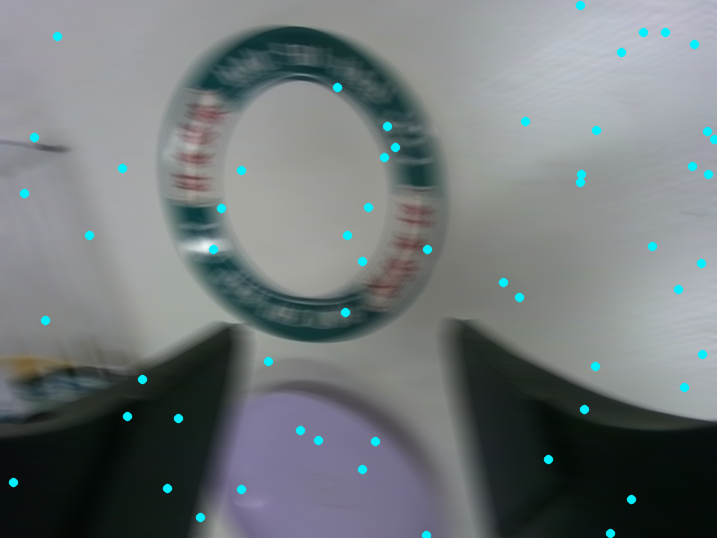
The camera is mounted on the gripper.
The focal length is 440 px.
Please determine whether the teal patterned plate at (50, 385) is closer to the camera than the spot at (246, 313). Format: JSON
{"value": false}
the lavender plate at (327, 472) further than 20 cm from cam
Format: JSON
{"value": true}
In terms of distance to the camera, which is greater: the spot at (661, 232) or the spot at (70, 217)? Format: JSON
{"value": "spot at (70, 217)"}
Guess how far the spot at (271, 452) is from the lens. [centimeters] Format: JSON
{"value_cm": 35.8}
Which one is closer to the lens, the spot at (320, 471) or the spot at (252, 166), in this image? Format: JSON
{"value": "spot at (252, 166)"}
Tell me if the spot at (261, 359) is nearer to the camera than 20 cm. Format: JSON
{"value": false}
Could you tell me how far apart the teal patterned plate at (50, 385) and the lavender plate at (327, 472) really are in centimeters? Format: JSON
{"value_cm": 22.9}
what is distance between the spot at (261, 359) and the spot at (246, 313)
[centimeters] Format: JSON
{"value_cm": 5.9}
